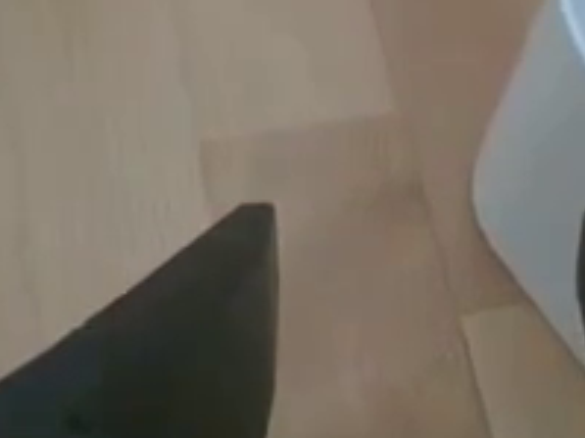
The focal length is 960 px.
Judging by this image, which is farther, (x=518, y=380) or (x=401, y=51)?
(x=401, y=51)

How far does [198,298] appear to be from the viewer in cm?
8.2

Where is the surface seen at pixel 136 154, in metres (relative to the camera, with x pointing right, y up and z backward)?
(-0.033, 0.014, -0.208)

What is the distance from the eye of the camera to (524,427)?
0.648 ft

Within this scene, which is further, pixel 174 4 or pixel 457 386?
pixel 174 4

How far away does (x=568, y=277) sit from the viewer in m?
0.184

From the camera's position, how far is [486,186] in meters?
0.199

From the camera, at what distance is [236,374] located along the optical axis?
0.317 ft

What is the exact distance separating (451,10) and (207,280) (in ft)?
0.530

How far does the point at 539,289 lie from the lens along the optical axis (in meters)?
0.199

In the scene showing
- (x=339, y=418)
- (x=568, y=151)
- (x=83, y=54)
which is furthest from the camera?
(x=83, y=54)

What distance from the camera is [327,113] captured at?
0.712 ft

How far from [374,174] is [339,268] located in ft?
0.077

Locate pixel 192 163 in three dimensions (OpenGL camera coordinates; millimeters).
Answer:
(-21, 12, -209)

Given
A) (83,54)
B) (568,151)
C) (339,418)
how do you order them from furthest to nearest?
(83,54) → (339,418) → (568,151)

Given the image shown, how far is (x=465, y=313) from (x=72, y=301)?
3.20 inches

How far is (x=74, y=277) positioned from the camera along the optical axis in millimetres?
198

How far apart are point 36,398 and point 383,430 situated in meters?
0.138

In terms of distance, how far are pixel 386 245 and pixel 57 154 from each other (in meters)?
0.073

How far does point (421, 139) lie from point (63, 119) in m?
0.080

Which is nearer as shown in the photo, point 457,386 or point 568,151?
point 568,151

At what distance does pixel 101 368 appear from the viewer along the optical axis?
0.227 ft

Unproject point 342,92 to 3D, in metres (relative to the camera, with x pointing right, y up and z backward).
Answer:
(0.012, 0.029, -0.219)
